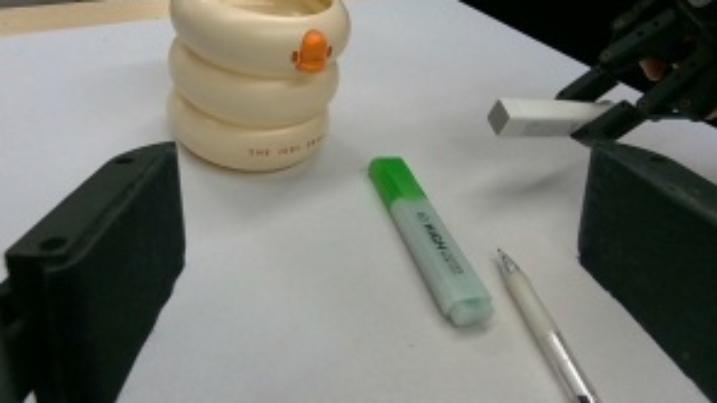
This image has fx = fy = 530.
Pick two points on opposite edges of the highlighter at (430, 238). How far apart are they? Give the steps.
Actual size ~ 2.2 cm
Edge pixels: (411, 251), (444, 229)
Size in the image = sqrt((444 - 411)**2 + (251 - 229)**2) = 40 px
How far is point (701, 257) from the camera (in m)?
0.074
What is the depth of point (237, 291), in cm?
24.7
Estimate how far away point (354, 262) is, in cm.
27.9
